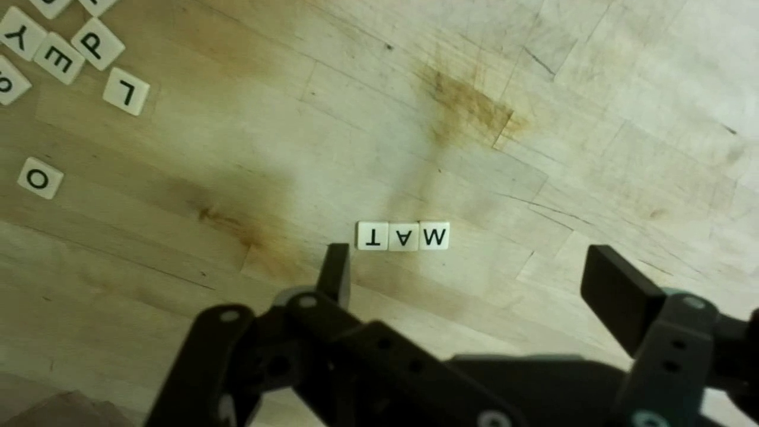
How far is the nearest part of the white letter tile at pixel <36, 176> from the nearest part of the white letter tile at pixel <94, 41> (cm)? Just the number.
6.4

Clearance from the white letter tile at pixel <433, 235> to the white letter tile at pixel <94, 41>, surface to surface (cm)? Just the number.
18.5

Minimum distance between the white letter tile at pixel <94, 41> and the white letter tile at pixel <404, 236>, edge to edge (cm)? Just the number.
17.0

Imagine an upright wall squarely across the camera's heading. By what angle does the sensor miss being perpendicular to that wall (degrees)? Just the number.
23

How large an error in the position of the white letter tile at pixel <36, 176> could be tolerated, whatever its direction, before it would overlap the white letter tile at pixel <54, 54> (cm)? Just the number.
4.9

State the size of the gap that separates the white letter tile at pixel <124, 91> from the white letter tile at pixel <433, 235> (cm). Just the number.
16.7

